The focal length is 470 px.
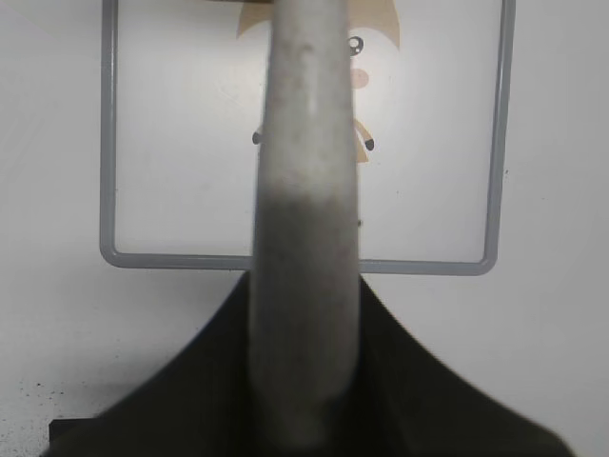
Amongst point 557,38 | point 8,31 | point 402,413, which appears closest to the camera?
point 402,413

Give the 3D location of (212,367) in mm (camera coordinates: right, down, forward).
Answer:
(-15, 26, 76)

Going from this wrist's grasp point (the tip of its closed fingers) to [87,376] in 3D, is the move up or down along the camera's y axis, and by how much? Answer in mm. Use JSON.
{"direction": "down", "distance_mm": 68}

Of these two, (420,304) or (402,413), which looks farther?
(420,304)

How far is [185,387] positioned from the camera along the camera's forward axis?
7.1 cm

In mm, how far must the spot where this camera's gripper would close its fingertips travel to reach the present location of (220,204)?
148

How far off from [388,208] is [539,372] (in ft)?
0.46

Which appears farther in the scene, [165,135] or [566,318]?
[566,318]

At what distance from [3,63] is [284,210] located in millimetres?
243

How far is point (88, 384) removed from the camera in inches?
10.52

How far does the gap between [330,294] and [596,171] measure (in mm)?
263

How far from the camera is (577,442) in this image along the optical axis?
0.29 meters

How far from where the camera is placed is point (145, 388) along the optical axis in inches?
2.80

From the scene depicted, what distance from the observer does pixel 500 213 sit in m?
0.27

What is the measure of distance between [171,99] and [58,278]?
0.12 m

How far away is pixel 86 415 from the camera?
10.57 inches

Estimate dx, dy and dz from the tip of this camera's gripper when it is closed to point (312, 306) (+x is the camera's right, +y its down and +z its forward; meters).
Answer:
(0.002, -0.010, -0.045)

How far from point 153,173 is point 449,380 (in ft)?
0.71

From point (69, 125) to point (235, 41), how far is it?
9.9cm

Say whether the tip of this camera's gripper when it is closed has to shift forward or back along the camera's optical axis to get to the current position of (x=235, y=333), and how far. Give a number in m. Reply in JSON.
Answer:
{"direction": "back", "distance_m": 0.034}

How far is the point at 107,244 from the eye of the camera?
0.839 feet

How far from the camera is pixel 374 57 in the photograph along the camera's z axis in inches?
10.13

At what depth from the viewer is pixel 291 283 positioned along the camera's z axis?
0.250 feet

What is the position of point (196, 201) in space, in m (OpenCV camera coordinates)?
(-0.061, -0.005, 0.257)

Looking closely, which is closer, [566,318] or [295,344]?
[295,344]

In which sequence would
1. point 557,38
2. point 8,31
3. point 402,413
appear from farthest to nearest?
point 557,38 → point 8,31 → point 402,413

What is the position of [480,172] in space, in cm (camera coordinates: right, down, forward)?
(9.9, -2.2, 26.8)
